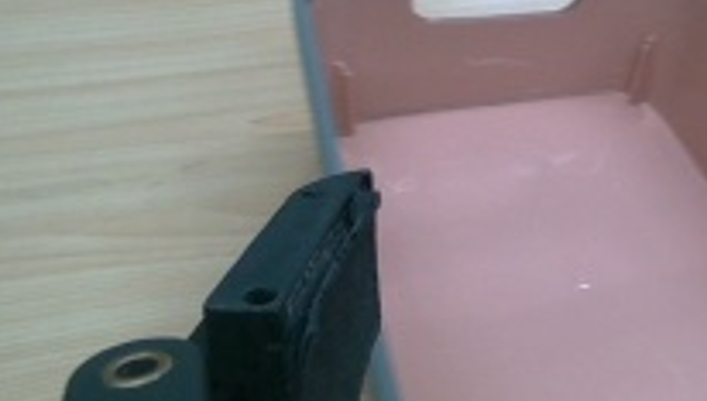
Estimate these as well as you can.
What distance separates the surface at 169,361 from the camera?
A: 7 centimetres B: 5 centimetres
A

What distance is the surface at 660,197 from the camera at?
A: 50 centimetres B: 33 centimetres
B

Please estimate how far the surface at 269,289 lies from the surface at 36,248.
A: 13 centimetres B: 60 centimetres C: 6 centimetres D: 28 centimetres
D

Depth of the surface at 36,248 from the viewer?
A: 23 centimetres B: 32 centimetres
B

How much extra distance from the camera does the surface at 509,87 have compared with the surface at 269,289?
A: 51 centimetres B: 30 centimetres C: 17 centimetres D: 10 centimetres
B

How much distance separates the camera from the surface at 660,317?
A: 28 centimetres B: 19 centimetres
A

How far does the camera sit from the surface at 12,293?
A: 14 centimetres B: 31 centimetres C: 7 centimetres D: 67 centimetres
B

